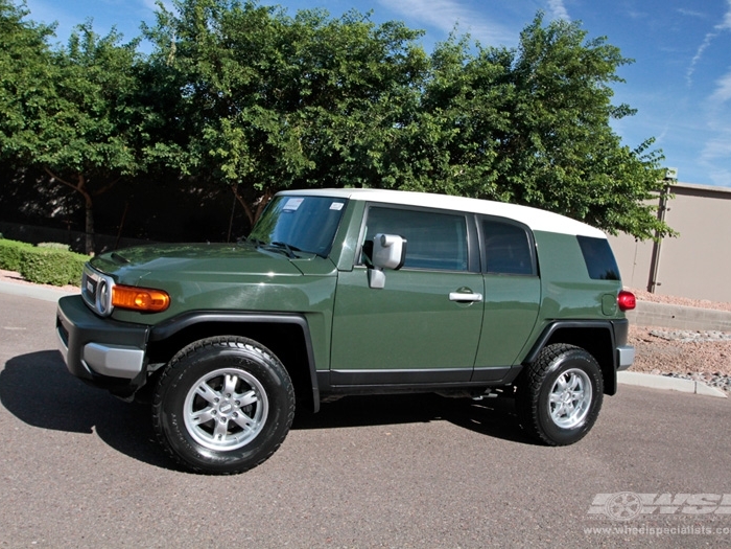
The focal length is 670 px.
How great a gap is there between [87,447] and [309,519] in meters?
1.71

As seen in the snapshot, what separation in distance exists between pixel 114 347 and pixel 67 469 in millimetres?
809

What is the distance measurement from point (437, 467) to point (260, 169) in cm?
971

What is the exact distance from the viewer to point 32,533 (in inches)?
128

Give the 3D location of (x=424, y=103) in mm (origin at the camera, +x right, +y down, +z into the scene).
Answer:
(1137, -3301, 12863)

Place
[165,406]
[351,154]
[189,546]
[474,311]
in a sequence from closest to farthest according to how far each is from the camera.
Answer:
[189,546] < [165,406] < [474,311] < [351,154]

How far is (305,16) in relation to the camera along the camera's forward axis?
13.6 m

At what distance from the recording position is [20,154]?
14.9 meters

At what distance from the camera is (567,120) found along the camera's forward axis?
1212cm

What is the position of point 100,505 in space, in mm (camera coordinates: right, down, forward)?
(-1440, 1255, 3614)

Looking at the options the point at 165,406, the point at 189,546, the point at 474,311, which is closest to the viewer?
the point at 189,546

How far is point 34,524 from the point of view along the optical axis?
11.0 feet

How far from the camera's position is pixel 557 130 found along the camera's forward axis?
12072 millimetres

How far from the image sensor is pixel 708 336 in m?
12.3

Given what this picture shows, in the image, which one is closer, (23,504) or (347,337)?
(23,504)

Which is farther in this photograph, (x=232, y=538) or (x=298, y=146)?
(x=298, y=146)

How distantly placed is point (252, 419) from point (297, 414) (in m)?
1.41

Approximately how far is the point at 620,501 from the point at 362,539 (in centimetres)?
188

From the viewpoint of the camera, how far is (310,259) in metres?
4.51

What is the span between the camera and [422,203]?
492cm

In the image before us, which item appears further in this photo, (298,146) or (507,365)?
(298,146)

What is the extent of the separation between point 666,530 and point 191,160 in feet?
37.8

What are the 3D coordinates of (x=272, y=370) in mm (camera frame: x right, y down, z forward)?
(-590, 606, 4202)
